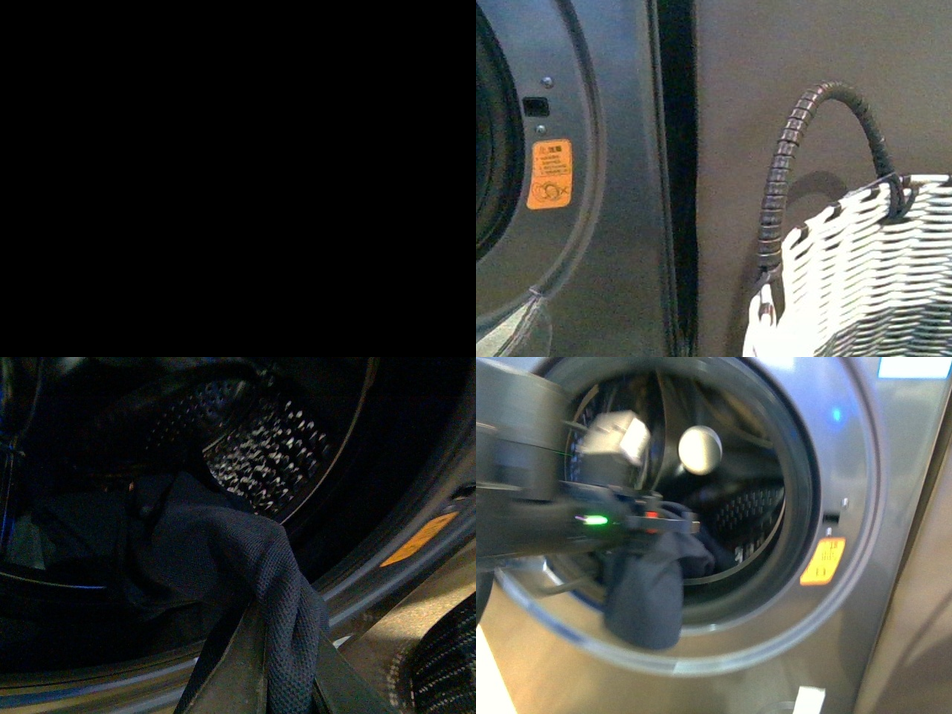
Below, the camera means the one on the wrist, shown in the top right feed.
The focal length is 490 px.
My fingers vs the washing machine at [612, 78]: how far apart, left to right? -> 2.7 inches left.
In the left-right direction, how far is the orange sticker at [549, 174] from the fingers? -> Close to 4.9 inches left.
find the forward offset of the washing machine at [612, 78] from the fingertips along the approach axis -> About 10.0 inches along the axis.
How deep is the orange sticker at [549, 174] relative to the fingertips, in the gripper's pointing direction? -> About 10.3 inches, forward only.
